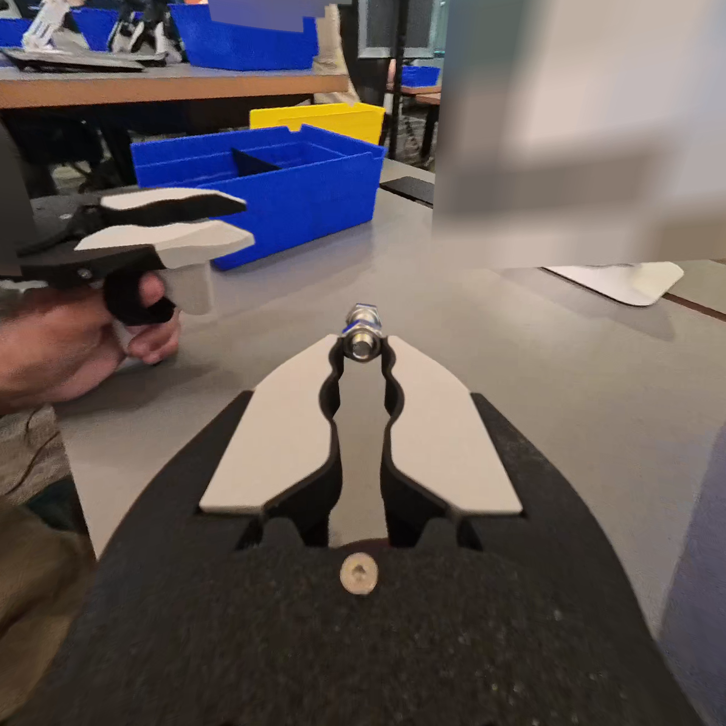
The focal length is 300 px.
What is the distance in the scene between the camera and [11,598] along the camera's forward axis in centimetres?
20.1

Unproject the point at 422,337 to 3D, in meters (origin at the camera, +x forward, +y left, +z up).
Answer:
(0.316, -0.062, 0.026)

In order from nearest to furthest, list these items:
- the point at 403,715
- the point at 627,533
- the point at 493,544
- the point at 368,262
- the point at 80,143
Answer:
the point at 403,715
the point at 493,544
the point at 627,533
the point at 368,262
the point at 80,143

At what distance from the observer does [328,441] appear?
7.8 cm

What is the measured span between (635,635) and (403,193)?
2.259 ft

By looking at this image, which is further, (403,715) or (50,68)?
(50,68)

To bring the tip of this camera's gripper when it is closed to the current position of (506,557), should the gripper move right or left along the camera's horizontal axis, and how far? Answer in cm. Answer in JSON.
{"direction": "right", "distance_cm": 2.6}

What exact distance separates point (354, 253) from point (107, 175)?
5.482ft

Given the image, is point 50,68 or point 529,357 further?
point 50,68

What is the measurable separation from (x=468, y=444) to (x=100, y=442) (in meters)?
0.265

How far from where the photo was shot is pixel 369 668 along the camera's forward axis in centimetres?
4.0

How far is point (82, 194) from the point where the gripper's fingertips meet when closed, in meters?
0.238

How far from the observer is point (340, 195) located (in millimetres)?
433

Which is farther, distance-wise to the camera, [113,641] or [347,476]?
[347,476]

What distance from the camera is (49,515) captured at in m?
0.308

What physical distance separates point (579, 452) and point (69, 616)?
0.393 meters

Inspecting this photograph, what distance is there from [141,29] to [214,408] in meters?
1.186

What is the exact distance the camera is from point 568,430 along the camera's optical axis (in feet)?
0.799

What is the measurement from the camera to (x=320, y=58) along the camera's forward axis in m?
1.121

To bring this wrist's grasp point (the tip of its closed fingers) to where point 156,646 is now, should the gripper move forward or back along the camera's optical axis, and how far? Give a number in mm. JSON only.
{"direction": "back", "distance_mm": 102}

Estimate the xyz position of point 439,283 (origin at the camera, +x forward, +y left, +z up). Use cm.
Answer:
(38.9, -9.8, 10.2)

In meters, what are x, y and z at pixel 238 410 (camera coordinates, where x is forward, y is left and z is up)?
(0.087, 0.036, -0.014)

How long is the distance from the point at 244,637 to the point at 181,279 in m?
0.209

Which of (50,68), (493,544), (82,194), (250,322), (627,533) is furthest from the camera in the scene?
(50,68)

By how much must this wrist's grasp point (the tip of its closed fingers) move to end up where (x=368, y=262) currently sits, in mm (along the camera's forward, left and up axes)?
(275, -8, 128)

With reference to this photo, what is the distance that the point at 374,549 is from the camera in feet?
0.596

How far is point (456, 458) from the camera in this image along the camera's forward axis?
0.241ft
